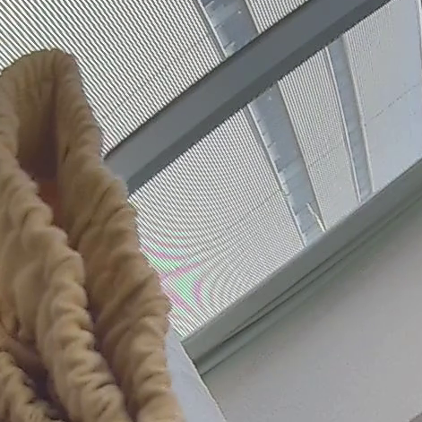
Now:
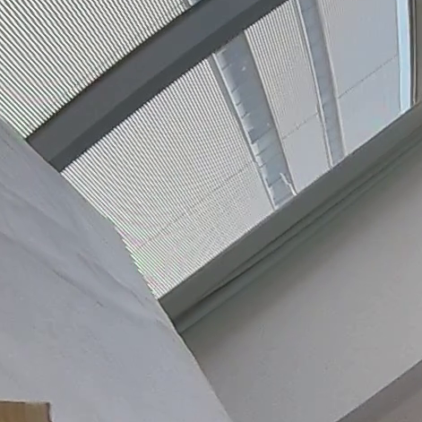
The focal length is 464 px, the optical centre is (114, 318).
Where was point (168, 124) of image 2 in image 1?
[198, 173]
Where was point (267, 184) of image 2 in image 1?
[294, 212]
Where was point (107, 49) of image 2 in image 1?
[139, 104]
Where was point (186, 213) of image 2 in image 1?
[215, 255]
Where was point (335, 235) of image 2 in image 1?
[359, 274]
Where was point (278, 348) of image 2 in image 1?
[301, 384]
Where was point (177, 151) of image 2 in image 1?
[206, 198]
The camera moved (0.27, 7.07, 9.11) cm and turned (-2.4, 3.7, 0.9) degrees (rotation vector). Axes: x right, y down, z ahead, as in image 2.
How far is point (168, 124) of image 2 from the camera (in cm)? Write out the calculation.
In image 1: (198, 173)
Lens distortion: too large to triangulate
Depth ~ 146.0 cm
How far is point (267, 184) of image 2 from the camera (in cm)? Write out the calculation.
In image 1: (294, 212)
Lens distortion: too large to triangulate
Depth ~ 188.7 cm
